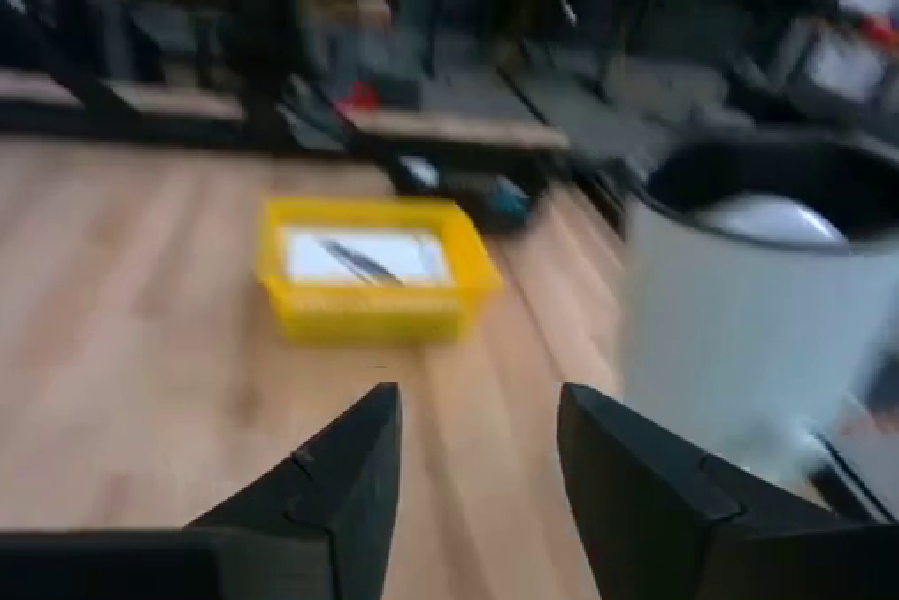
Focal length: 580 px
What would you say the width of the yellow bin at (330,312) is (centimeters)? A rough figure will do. 16
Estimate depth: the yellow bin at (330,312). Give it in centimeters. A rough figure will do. 37
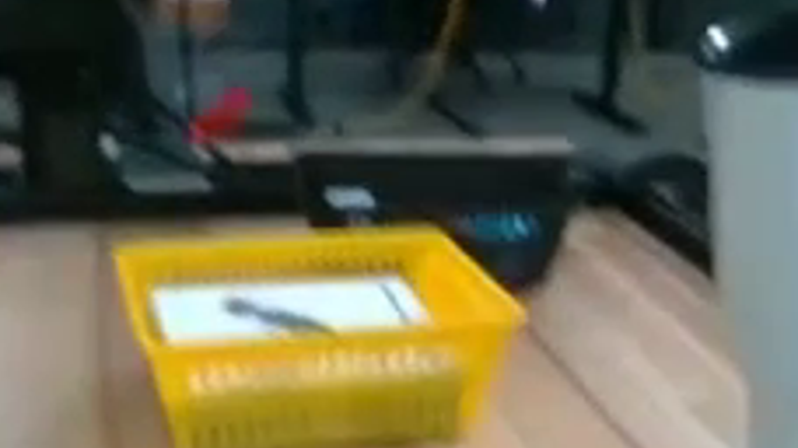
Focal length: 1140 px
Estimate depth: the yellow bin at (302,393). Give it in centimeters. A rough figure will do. 44
